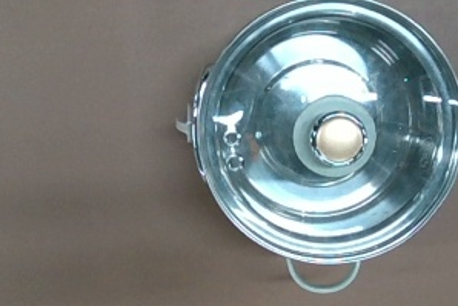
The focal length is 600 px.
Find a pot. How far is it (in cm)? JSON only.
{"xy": [325, 126], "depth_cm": 47.9}
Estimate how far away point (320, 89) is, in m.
0.62
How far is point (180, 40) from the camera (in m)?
0.65
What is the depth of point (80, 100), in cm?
65.6
